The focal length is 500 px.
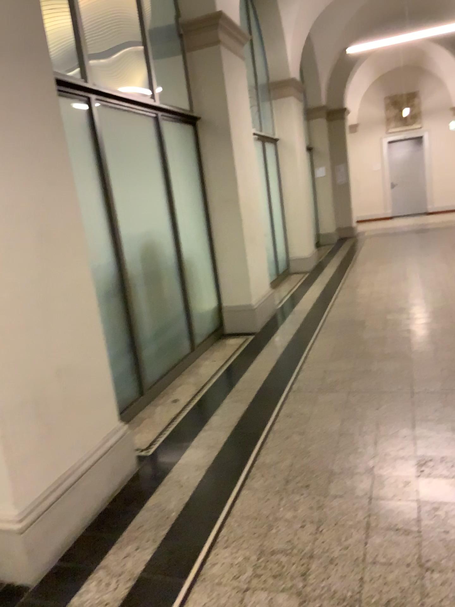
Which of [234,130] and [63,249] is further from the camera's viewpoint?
[234,130]

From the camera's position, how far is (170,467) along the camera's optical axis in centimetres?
277

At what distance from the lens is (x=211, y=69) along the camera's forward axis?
487 cm

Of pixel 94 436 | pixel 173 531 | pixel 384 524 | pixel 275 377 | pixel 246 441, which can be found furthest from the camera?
pixel 275 377

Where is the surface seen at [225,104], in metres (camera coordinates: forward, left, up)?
(4.89, 0.01, 1.86)

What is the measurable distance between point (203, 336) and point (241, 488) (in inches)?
97.8

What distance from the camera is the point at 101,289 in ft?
10.7

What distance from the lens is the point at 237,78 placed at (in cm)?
496

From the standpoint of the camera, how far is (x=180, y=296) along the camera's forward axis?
441 centimetres

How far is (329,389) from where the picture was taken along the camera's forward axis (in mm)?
3551

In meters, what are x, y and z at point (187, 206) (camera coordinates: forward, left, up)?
(4.62, 0.36, 0.83)

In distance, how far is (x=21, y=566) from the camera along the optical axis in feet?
6.70

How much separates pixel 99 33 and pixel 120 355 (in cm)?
220

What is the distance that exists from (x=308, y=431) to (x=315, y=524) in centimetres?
86

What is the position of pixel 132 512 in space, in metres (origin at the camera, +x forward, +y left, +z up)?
(2.39, 0.44, -1.02)

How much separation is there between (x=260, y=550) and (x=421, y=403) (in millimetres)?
1580

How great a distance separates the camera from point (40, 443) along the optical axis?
84.0 inches

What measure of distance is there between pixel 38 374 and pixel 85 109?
1845mm

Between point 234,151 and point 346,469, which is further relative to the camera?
point 234,151

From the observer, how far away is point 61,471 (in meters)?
2.23

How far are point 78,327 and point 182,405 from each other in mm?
1389

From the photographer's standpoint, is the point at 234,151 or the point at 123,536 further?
the point at 234,151

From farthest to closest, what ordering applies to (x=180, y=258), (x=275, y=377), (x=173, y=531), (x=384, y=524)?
(x=180, y=258), (x=275, y=377), (x=173, y=531), (x=384, y=524)
